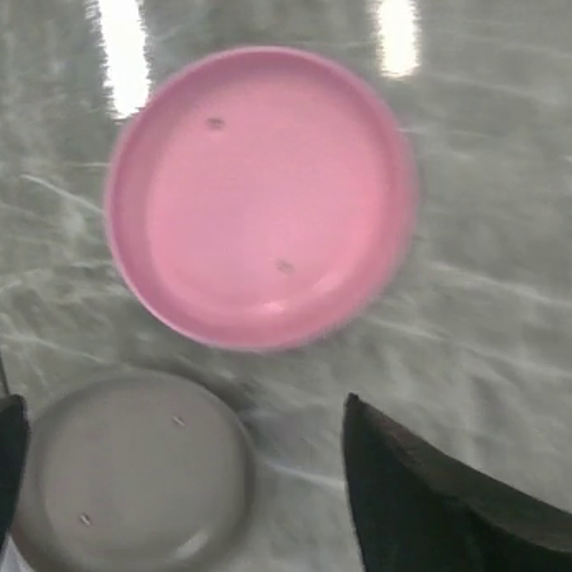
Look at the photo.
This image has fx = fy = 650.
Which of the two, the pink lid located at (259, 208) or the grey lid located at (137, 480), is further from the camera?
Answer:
The grey lid.
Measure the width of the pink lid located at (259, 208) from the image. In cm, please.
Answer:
Roughly 11.3 cm.
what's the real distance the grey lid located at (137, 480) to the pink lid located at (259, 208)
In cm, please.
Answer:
Roughly 14.1 cm.
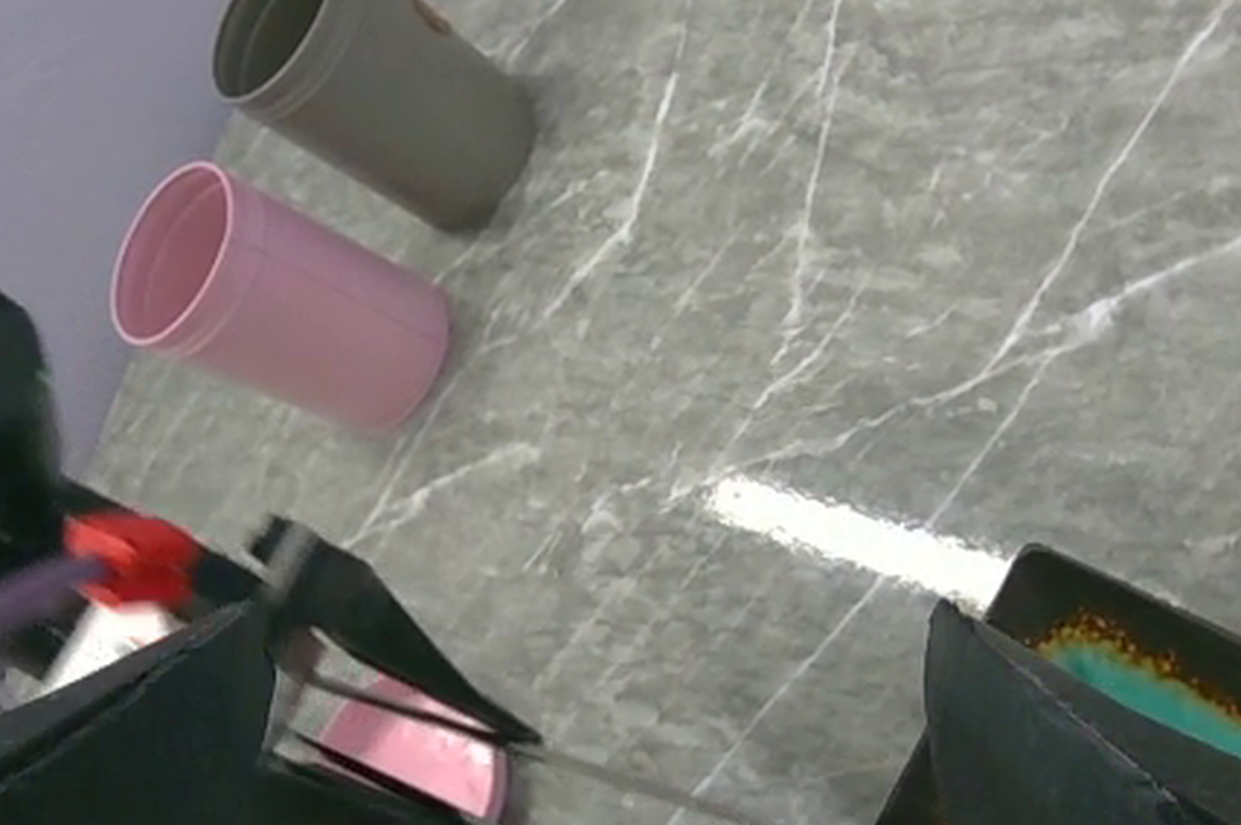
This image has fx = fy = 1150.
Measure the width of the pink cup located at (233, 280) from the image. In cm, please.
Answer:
Roughly 9.7 cm.
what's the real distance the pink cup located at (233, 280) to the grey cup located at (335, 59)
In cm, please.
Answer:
Roughly 12.7 cm.
